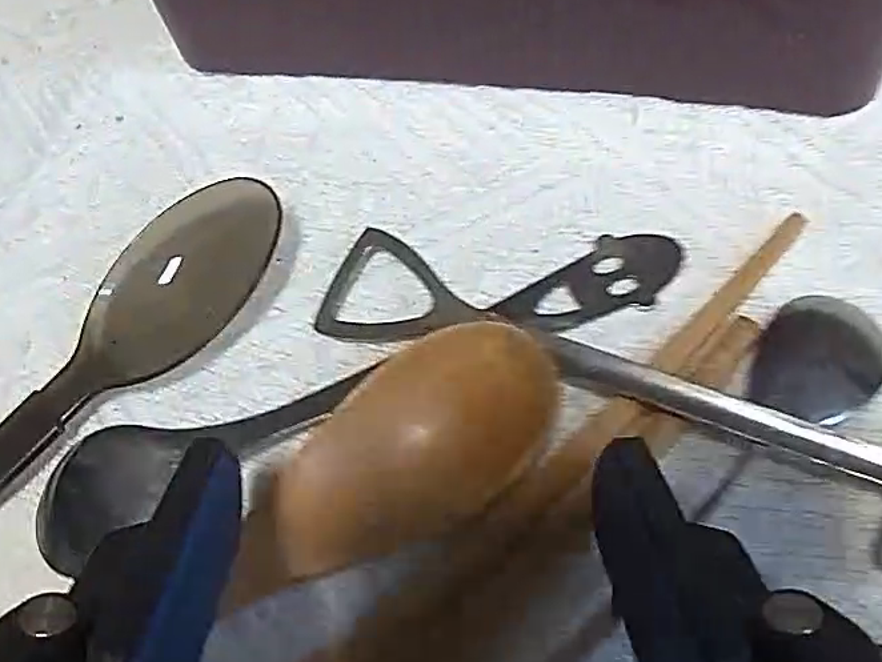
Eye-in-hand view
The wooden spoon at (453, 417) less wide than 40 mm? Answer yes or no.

yes

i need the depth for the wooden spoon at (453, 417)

130 mm

